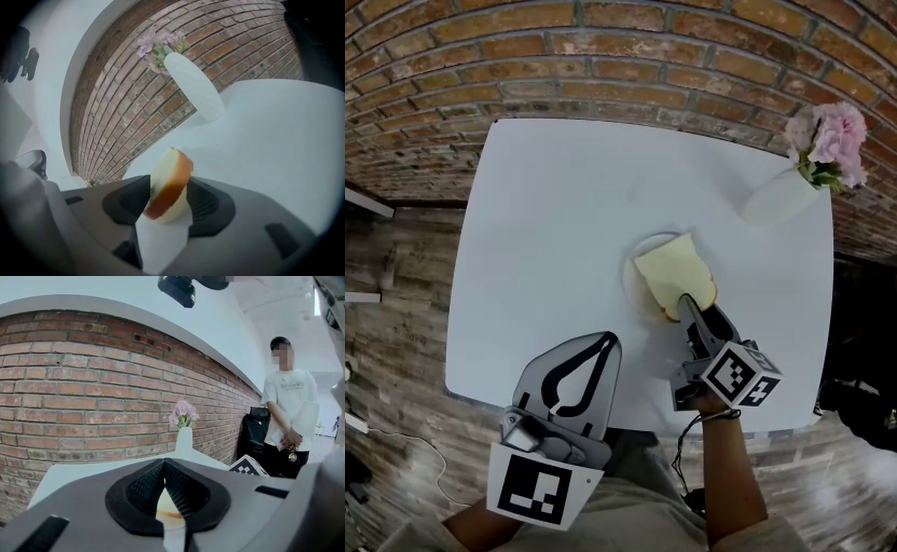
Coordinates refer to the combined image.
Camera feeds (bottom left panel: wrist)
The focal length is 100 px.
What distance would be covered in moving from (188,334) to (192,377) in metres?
0.268

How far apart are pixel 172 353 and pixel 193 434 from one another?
0.547 m

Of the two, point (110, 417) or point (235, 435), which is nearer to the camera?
point (110, 417)

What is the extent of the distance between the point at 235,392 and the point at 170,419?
1.017m

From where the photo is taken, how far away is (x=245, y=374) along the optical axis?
933 millimetres

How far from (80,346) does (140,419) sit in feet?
1.416

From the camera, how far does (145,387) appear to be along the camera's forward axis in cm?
48.1

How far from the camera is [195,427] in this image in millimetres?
718

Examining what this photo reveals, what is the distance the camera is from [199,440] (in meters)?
0.763

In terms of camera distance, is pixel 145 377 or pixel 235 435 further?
pixel 235 435

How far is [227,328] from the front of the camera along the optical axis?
679 mm

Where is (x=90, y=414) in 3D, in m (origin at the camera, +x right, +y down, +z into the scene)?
(-0.338, 0.004, 0.349)

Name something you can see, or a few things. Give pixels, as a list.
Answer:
- person (290,416)
- bread (169,510)

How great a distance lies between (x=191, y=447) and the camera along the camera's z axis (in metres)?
0.441

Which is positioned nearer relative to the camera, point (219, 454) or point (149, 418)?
point (149, 418)

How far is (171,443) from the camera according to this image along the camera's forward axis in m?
0.613

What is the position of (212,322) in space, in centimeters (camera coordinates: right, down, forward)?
(28.9, -63.6, 54.3)

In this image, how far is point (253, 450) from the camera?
1120 mm
